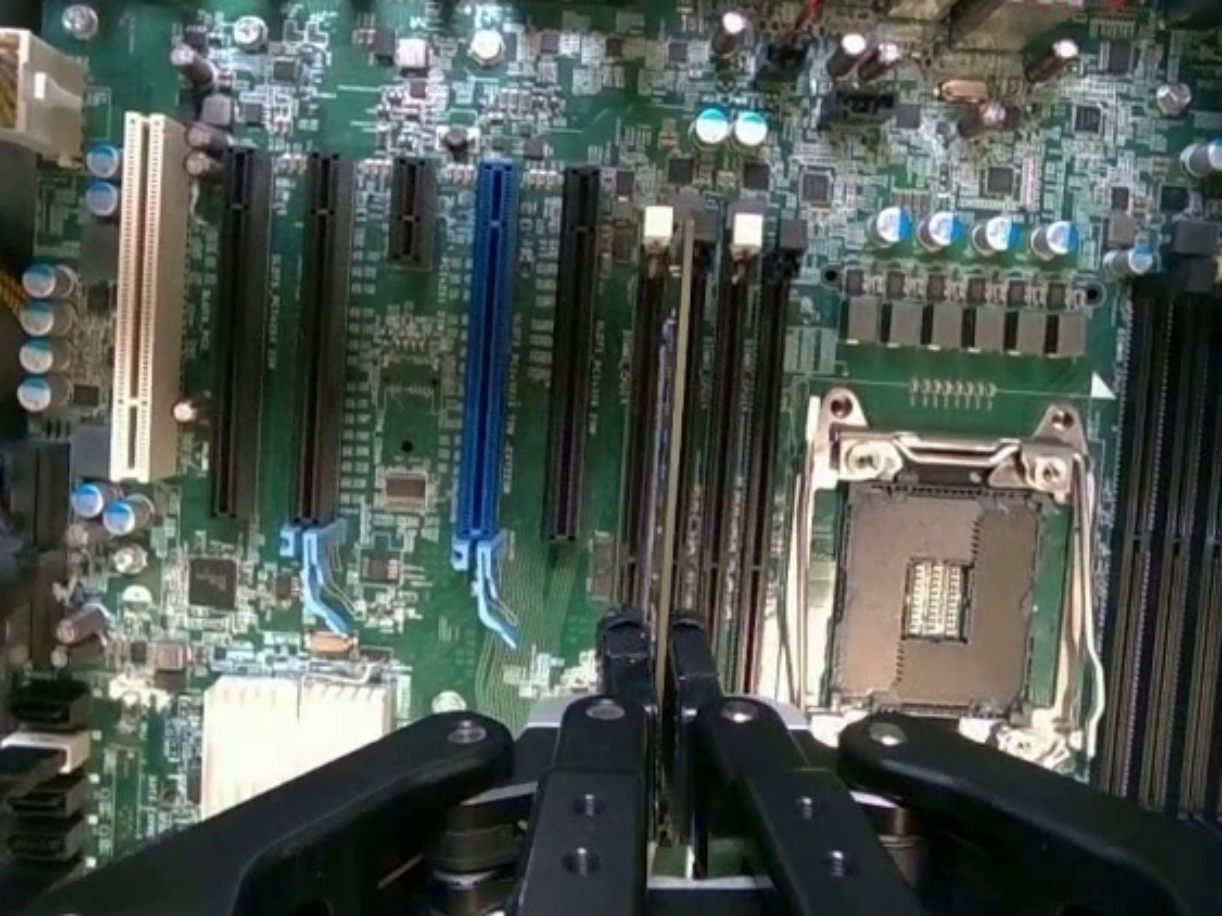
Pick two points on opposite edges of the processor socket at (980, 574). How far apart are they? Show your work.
Real span ≈ 6.5 cm
Edge pixels: (835, 579), (1093, 571)
Span in the image = √((1093 - 835)² + (579 - 571)²) = 258 px
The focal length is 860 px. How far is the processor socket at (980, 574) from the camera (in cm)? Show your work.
Distance from the camera = focal length · real span / span in the image = 860 · 6.5 / 258 = 21.7 cm
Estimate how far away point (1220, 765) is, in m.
0.218
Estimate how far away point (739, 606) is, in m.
0.216
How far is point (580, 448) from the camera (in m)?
0.213
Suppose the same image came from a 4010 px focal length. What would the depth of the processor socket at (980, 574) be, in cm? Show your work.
Distance from the camera = focal length · real span / span in the image = 4010 · 6.5 / 258 = 101.0 cm
